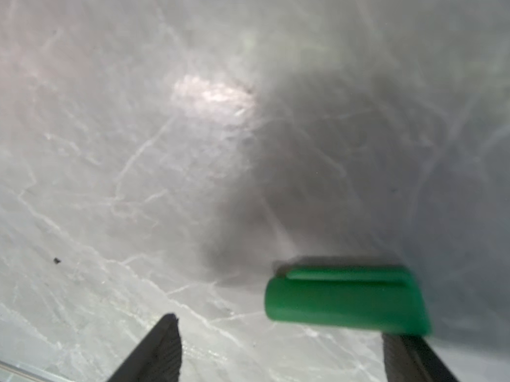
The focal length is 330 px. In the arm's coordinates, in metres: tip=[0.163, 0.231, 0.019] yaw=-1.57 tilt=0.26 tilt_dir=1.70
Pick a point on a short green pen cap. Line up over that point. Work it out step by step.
Short green pen cap: pixel (347, 300)
Where the gripper would land: (285, 327)
Error right in the image: about 0.017 m
Error up in the image: about 0.014 m
Image right, in the arm's axes = (cos(yaw), sin(yaw)) = (cos(-1.57), sin(-1.57)) = (0.001, -1.000)
Image up, in the arm's axes = (-sin(yaw), cos(yaw)) = (1.000, 0.001)
Move = error right * image right + error up * image up = 0.017 * (0.001, -1.000) + 0.014 * (1.000, 0.001) = (0.014, -0.017) m
Target = tip + move = (0.163, 0.231) + (0.014, -0.017) = (0.177, 0.214) m
Distance to move = sqrt(0.014^2 + (-0.017)^2) = 0.022 m
Already lined up (within 0.02 m)? 0.022 >= 0.02, so no
